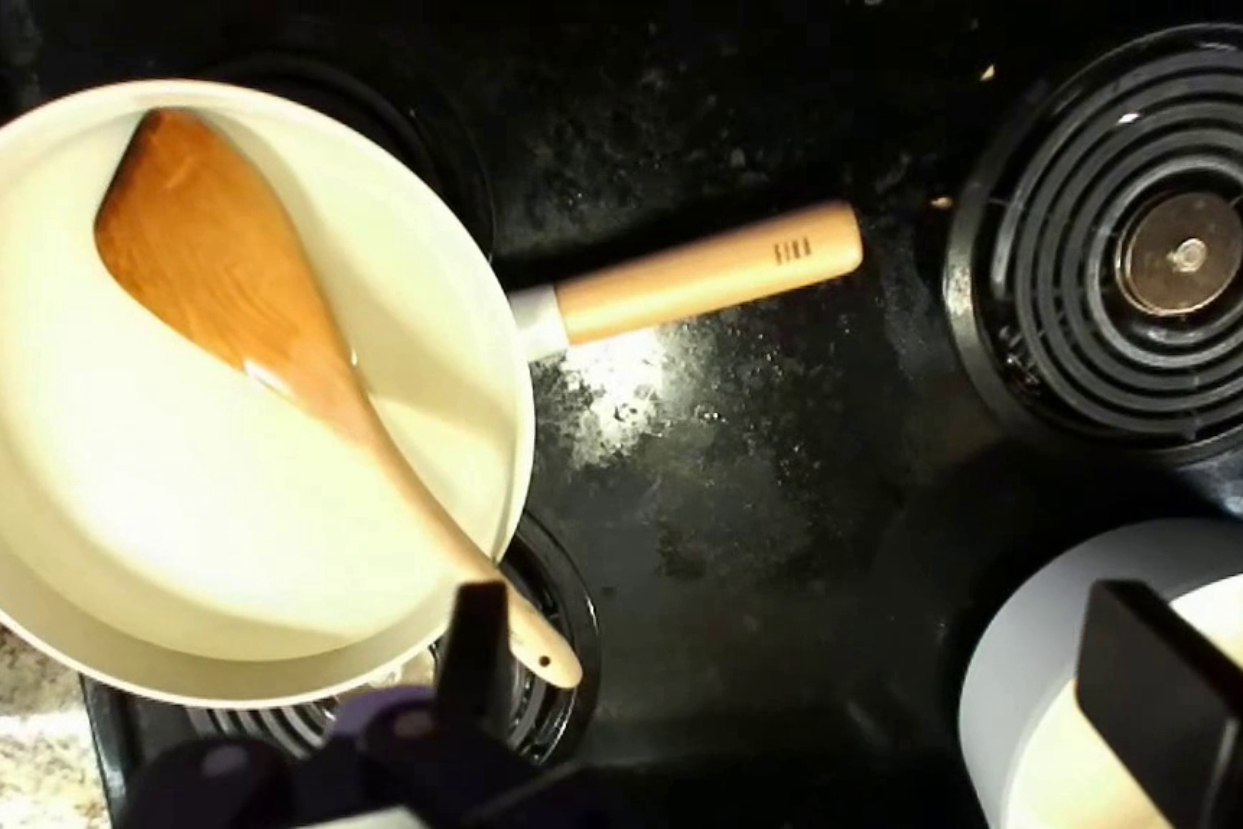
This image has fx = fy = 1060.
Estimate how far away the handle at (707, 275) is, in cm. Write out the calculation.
Actual span ≈ 13.7 cm
Opposite edges: (562, 319), (858, 230)
Span in the image = √((858 − 562)² + (319 − 230)²) = 309 px
Depth = focal length × actual span ÷ span in the image = 1060 × 13.7 ÷ 309 = 47.0 cm
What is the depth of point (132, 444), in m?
0.532
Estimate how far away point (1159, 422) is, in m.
0.557
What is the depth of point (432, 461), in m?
0.530
